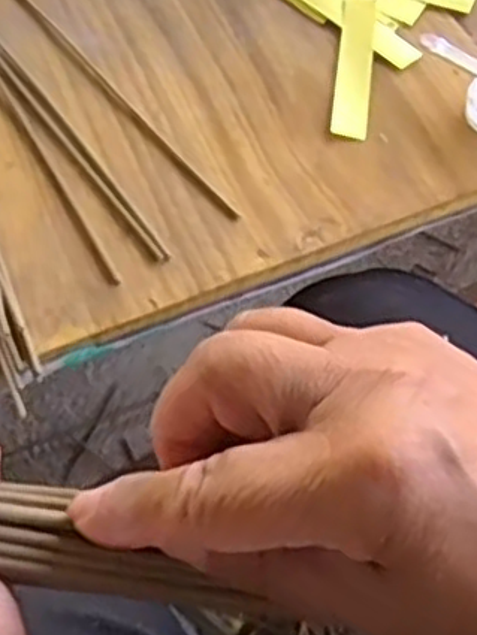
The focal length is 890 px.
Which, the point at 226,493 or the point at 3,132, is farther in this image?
the point at 3,132

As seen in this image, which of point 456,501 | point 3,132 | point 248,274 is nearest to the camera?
point 456,501

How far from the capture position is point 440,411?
0.660 feet

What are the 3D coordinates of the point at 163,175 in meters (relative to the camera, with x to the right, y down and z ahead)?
(-0.041, -0.078, 0.480)

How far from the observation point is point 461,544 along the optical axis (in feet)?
0.625

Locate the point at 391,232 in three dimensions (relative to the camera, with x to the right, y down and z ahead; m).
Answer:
(0.080, -0.045, 0.462)

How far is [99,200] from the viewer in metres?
0.473

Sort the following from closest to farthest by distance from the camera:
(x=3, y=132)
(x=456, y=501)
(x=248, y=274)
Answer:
(x=456, y=501)
(x=248, y=274)
(x=3, y=132)

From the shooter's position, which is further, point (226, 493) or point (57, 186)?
point (57, 186)

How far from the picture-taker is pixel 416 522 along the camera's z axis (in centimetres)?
18.9

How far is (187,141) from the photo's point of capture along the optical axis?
490 millimetres

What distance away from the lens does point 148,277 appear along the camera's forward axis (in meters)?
0.449

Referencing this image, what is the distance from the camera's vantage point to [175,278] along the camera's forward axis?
44.9 centimetres

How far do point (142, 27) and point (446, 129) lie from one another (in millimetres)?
199

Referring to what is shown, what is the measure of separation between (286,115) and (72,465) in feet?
1.581

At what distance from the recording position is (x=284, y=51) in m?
0.520

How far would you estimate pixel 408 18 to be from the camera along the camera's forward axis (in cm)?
52.5

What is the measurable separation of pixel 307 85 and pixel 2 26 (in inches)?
7.73

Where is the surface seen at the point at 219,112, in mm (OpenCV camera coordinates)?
(-11, -118, 501)

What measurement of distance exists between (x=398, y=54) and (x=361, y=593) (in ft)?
1.251

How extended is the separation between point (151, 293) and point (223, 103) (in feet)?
0.427

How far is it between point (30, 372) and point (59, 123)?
155 mm

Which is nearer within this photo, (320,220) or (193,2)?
(320,220)
